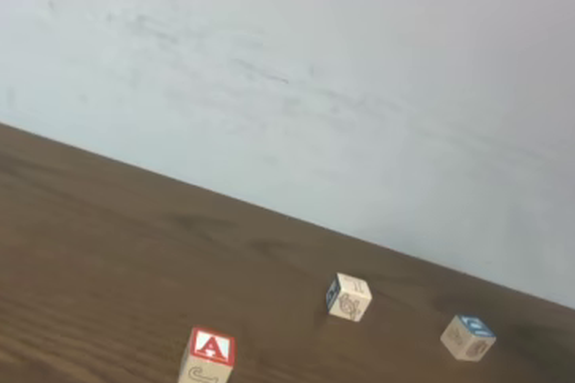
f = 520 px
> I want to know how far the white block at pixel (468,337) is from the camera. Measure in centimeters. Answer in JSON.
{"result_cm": 46.4}
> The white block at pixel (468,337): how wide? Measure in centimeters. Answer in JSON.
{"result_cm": 4.1}
